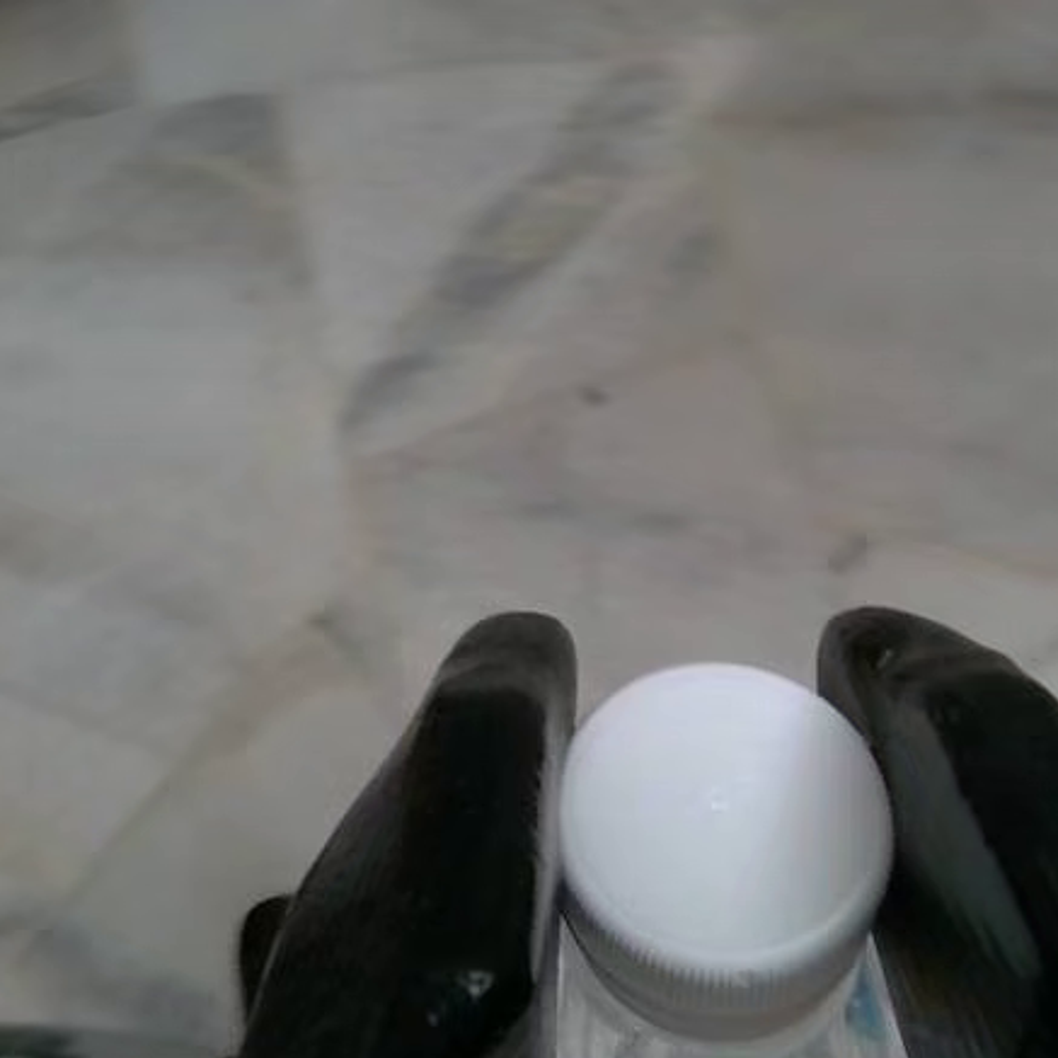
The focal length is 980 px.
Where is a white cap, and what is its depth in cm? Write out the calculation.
Pixel: (727, 809)
Edge pixels: (726, 664), (726, 1037)
Apparent size = 1037 - 664 = 373 px
True size ≈ 3.0 cm
Depth = focal length · true size / apparent size = 980 · 3.0 / 373 = 7.9 cm
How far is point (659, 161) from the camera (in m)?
0.833
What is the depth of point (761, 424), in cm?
79.8
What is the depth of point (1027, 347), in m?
0.806
